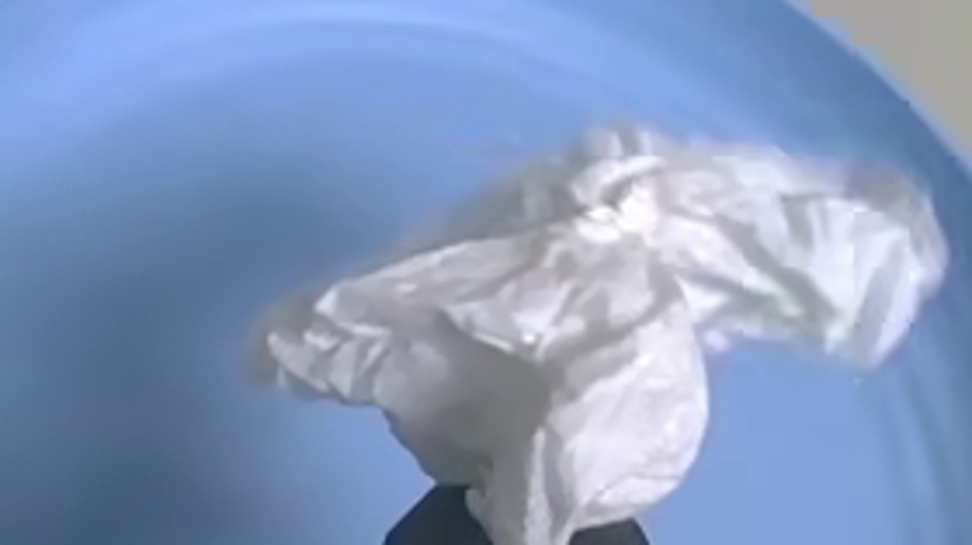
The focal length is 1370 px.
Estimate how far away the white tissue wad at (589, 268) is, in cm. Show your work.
Physical size ~ 2.9 cm
Endpoints: (527, 174), (702, 441)
Apparent size = sqrt((702 - 527)**2 + (441 - 174)**2) = 319 px
Depth = focal length * physical size / apparent size = 1370 * 2.9 / 319 = 12.5 cm
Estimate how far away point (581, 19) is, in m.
0.23
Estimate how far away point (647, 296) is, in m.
0.12
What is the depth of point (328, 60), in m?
0.22
